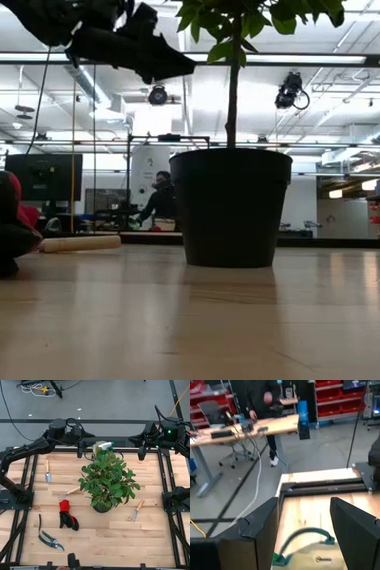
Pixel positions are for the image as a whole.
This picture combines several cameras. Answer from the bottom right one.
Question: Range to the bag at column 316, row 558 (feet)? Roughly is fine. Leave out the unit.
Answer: 1

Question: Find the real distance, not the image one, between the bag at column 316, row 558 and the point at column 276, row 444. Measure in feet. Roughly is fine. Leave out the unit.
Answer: 7

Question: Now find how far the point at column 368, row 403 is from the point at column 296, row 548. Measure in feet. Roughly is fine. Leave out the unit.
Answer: 14

